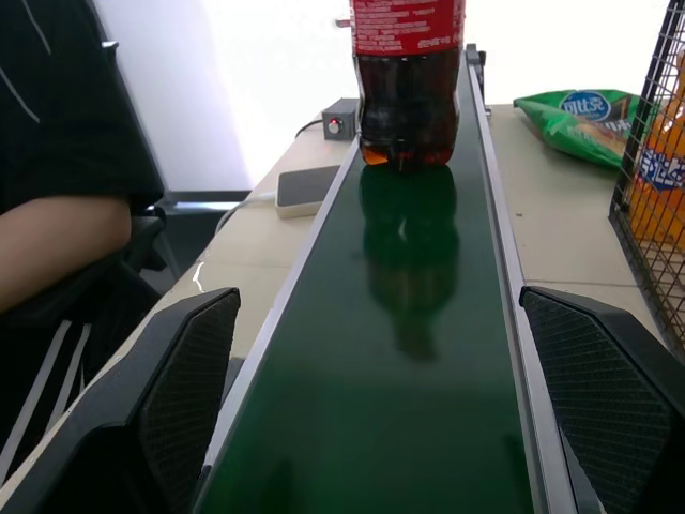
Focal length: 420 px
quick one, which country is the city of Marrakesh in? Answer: Morocco
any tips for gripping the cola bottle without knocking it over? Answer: Approach upright, grip the sides gently.
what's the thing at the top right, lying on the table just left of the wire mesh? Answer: It's a green snack bag with a blue and white logo.
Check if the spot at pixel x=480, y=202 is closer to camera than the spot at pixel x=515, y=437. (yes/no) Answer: No
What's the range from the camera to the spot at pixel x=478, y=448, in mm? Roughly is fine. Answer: 104
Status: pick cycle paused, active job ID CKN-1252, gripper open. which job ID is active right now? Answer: CKN-1252
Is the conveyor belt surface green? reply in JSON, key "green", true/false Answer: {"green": true}
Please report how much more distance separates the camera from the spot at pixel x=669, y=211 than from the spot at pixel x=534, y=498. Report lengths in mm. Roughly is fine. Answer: 167
